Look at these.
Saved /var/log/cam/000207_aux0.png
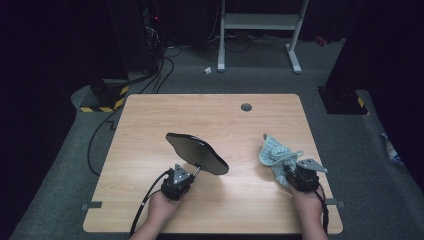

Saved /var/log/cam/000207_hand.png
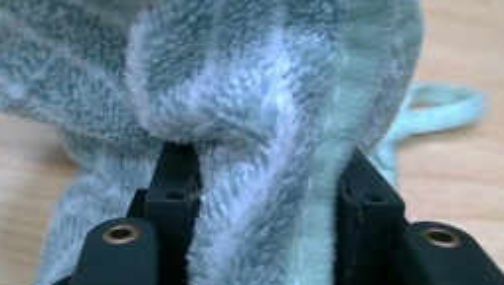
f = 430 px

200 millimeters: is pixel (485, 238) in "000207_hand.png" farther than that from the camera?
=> No
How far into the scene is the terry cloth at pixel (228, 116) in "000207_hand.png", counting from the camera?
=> The estimated depth of the terry cloth at pixel (228, 116) in "000207_hand.png" from the camera is 80 millimeters.
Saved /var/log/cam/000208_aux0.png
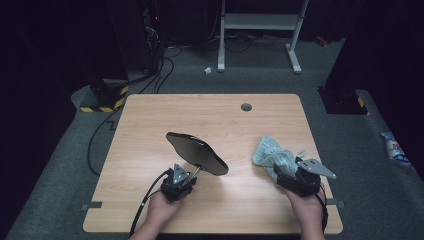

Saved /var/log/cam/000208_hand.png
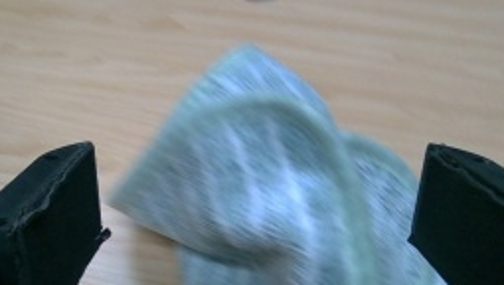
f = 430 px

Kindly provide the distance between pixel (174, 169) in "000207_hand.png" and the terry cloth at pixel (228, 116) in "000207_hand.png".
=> Measured in 3D, the distance from pixel (174, 169) in "000207_hand.png" to the terry cloth at pixel (228, 116) in "000207_hand.png" is 17 millimeters.
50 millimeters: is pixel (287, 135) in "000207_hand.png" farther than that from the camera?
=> Yes
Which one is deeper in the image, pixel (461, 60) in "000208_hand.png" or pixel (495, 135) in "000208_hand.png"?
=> Comparing pixel (495, 135) in "000208_hand.png" with pixel (461, 60) in "000208_hand.png", the object at greater depth is pixel (461, 60) in "000208_hand.png".
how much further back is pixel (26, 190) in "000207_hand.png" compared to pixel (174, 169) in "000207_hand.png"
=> Pixel (26, 190) in "000207_hand.png" sits deeper in the scene than pixel (174, 169) in "000207_hand.png", by 46 millimeters.
